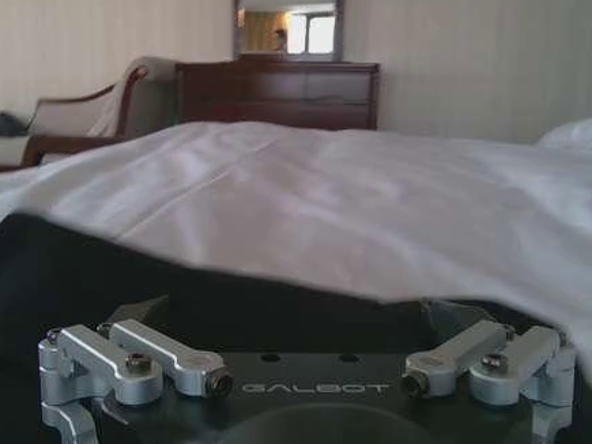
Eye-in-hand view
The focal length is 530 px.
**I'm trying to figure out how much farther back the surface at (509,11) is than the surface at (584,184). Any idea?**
2.49 meters.

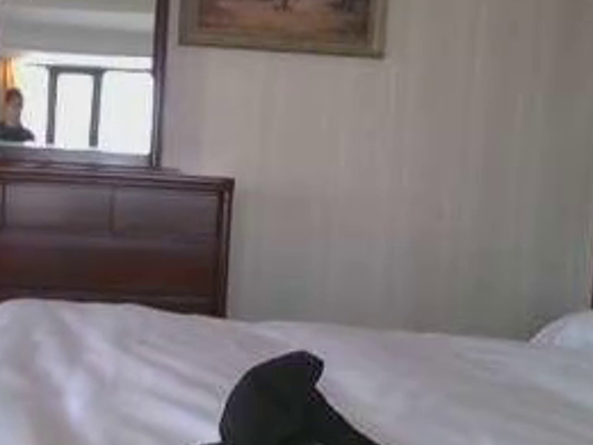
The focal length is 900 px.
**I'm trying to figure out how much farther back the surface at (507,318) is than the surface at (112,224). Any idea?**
0.80 meters.

